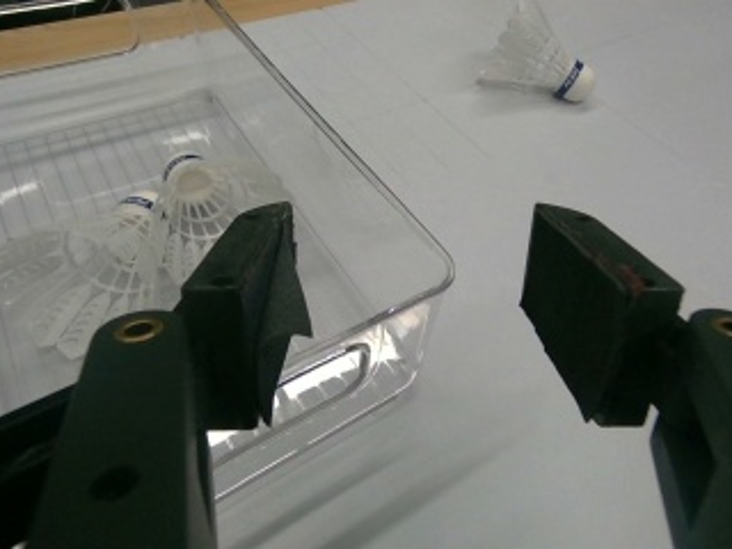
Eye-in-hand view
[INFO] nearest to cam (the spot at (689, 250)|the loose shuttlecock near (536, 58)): spot at (689, 250)
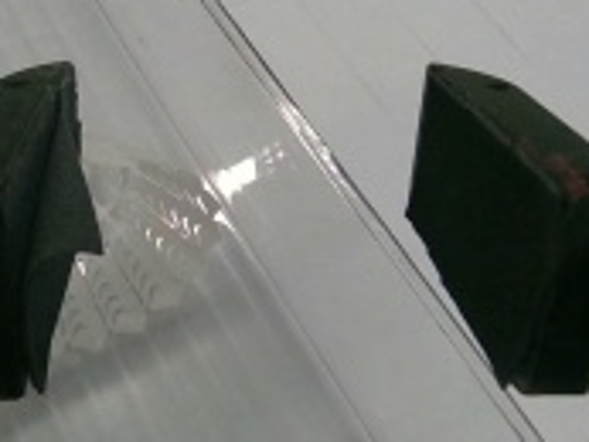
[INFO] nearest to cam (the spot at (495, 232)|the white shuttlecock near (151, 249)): spot at (495, 232)
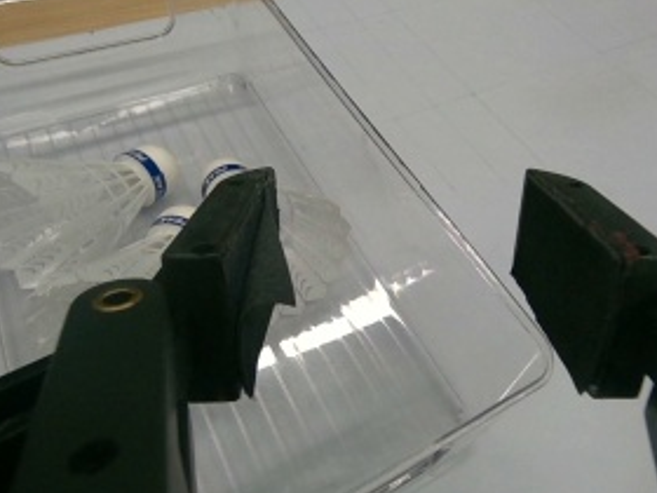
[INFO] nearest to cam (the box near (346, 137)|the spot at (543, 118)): box near (346, 137)
